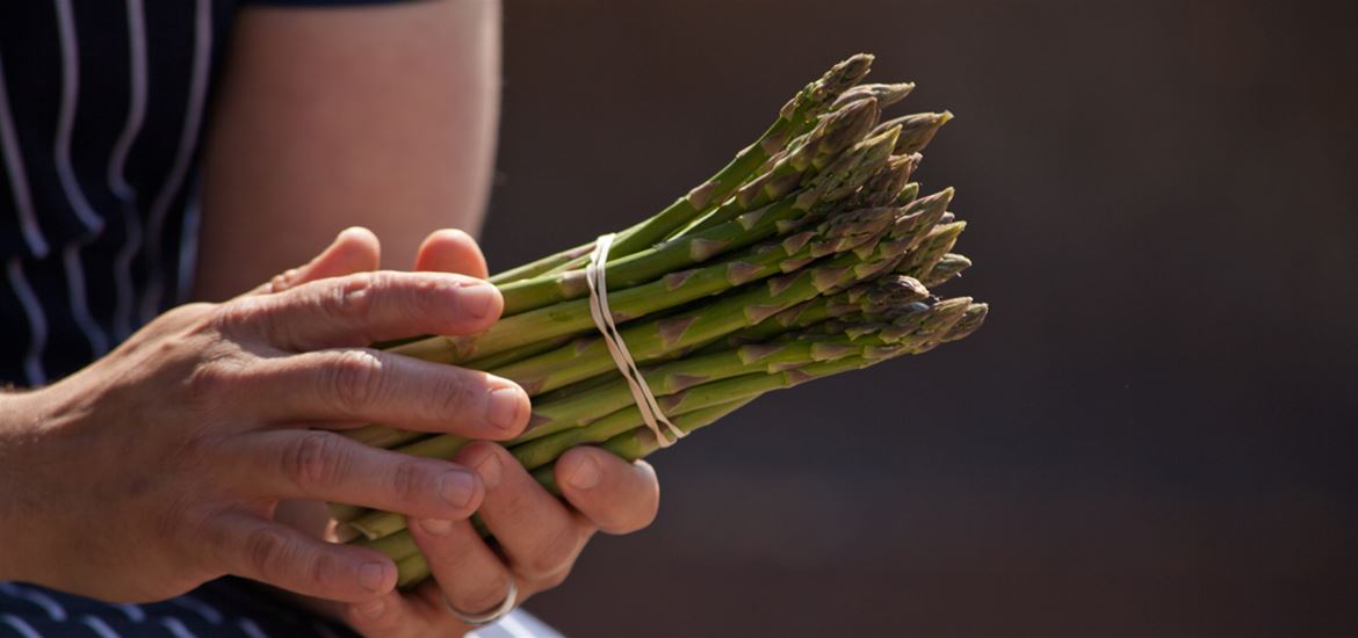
Question: Let me know the length of the rubber band seen at <621, 348>.
Answer: About 0.062 m

Question: Am I right that the asparagus spear seen at <724, 390> is wider than 0.022 m?
Answer: No

